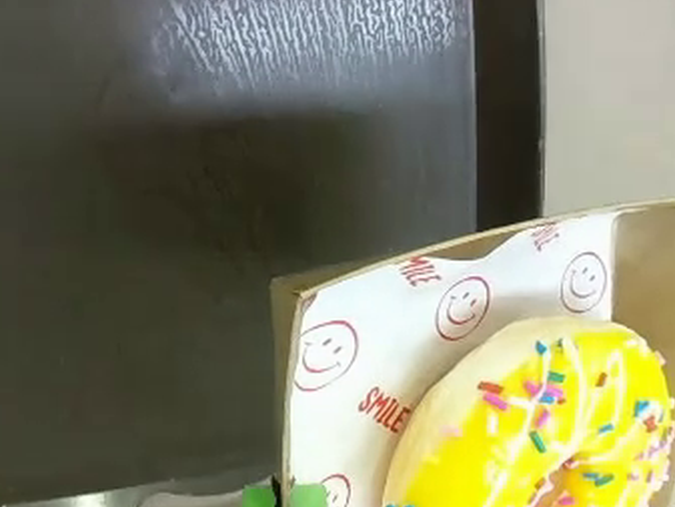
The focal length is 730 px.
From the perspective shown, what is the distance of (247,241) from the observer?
289mm

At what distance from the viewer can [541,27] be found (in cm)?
26.5

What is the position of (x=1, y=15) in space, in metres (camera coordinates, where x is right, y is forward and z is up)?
(-0.120, 0.235, 0.089)

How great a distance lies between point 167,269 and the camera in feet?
0.93

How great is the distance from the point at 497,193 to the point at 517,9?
3.13 inches

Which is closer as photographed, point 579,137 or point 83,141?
point 83,141

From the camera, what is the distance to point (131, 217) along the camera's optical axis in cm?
27.3

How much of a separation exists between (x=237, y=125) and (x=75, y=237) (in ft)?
0.25

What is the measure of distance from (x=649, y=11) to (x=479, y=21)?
0.09 m

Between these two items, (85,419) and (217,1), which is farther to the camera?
(85,419)

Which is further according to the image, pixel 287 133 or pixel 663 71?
pixel 663 71

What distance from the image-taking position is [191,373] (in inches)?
11.86

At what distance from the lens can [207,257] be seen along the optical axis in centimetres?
28.7

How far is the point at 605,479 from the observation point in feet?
0.61

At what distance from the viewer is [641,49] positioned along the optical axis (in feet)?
1.02

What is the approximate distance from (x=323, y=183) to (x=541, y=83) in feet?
0.31

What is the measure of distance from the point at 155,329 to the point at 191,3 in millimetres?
131

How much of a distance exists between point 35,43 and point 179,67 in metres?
0.06

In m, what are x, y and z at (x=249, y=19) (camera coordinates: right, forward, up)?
(-0.032, 0.261, 0.088)

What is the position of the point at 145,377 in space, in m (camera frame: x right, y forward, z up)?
(-0.081, 0.297, -0.052)

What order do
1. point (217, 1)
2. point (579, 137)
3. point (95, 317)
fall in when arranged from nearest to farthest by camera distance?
point (217, 1) → point (95, 317) → point (579, 137)

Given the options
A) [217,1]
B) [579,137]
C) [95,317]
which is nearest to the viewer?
[217,1]

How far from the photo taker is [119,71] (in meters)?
0.25
